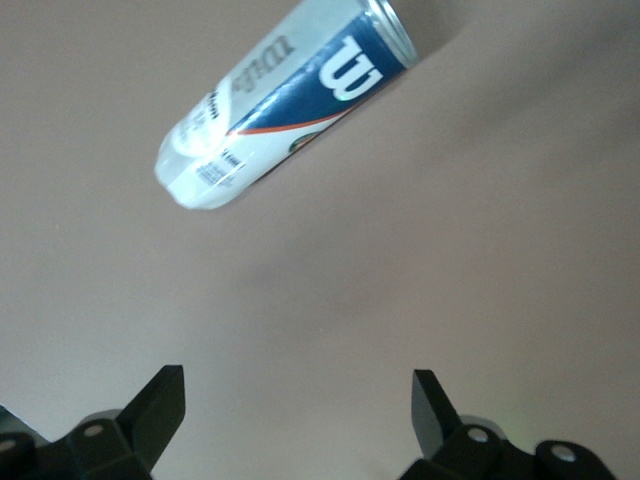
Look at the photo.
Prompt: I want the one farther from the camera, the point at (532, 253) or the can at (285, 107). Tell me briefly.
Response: The point at (532, 253).

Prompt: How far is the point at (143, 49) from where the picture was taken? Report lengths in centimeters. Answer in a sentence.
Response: Its depth is about 33.1 centimetres.

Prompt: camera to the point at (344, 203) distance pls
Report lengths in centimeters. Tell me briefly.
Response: Somewhere near 35.1 centimetres.

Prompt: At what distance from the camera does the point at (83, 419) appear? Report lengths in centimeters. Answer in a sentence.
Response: Its depth is about 69.7 centimetres.

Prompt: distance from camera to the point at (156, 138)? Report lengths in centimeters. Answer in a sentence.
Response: I'd say 37.0 centimetres.

